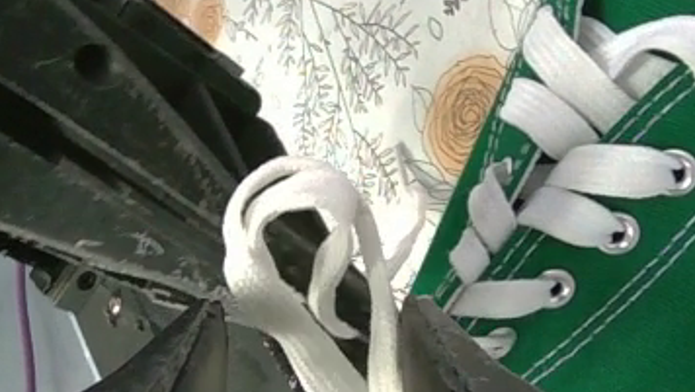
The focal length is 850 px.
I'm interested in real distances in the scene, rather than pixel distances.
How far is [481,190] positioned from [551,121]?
21 millimetres

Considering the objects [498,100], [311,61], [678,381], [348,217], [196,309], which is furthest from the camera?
[311,61]

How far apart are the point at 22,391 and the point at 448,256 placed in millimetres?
421

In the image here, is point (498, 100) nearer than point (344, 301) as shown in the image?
No

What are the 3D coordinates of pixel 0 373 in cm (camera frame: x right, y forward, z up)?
(-23.8, 56.8, -12.2)

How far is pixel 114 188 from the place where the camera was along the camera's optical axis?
6.50 inches

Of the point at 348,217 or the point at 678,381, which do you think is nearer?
the point at 348,217

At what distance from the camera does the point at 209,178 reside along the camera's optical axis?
0.166 metres

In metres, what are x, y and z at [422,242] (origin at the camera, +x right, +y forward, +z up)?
(0.025, 0.281, -0.016)

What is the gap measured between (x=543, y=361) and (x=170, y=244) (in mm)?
87

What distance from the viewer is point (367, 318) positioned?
16.6 cm

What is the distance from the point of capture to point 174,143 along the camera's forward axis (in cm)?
16.5

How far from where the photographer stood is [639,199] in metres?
0.177

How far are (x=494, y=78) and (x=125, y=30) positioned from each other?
121 millimetres

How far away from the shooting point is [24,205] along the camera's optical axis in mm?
162

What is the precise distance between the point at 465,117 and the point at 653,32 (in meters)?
0.105

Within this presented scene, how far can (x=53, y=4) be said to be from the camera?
15.8 cm

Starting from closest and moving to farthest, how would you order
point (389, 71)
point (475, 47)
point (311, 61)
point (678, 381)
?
1. point (678, 381)
2. point (475, 47)
3. point (389, 71)
4. point (311, 61)

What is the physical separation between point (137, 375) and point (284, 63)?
255 mm

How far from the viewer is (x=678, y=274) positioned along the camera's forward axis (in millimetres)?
178

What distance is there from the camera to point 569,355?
0.617 feet

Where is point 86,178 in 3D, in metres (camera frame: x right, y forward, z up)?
(-0.051, 0.164, 0.003)

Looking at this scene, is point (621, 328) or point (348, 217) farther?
point (621, 328)
